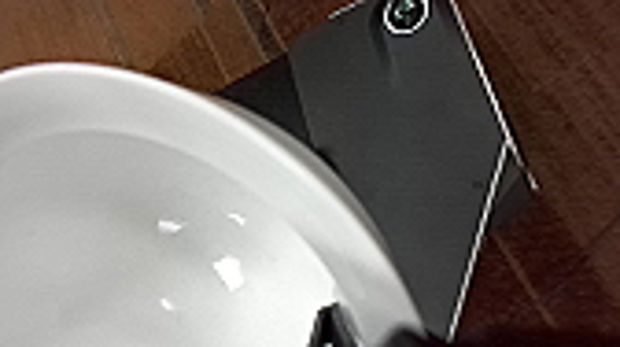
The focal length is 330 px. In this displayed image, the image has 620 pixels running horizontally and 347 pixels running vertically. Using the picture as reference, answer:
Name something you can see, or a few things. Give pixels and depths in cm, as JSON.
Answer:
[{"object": "white bowl", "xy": [149, 230], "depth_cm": 16.4}]

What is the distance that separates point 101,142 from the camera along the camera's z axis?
13.7 centimetres

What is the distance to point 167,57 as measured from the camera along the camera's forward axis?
95.0 cm

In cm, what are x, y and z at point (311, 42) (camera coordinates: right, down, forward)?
(0.4, -19.1, 48.6)

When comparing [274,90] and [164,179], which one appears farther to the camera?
[274,90]

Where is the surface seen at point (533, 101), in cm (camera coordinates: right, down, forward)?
(41.0, -13.2, 60.9)

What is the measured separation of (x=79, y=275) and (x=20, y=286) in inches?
0.90

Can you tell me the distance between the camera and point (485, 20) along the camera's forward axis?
635 mm

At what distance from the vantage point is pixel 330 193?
4.22 inches

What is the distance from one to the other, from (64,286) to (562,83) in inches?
29.36

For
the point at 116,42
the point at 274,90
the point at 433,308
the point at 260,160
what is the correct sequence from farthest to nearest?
the point at 116,42
the point at 274,90
the point at 433,308
the point at 260,160

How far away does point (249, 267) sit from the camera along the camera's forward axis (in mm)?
158

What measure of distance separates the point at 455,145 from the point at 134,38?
1.004 meters

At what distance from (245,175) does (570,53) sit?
701mm

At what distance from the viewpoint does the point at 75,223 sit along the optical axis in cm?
16.2

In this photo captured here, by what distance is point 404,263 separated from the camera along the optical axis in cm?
36.6

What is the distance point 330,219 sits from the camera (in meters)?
0.110

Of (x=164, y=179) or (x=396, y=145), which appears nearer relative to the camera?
(x=164, y=179)
